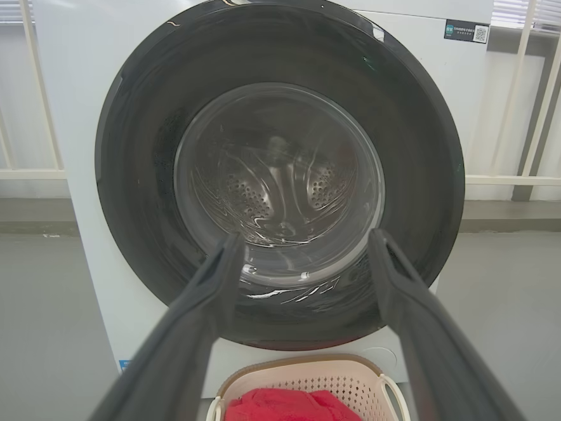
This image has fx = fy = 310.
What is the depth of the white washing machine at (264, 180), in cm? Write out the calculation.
Real size ≈ 56.1 cm
Opposite edges: (68, 180), (463, 180)
Size in pixels = 463 − 68 = 395 px
Distance = focal length × real size ÷ size in pixels = 310 × 56.1 ÷ 395 = 44.0 cm
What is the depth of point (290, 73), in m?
0.402
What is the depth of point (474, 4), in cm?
41.5
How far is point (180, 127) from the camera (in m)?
0.415
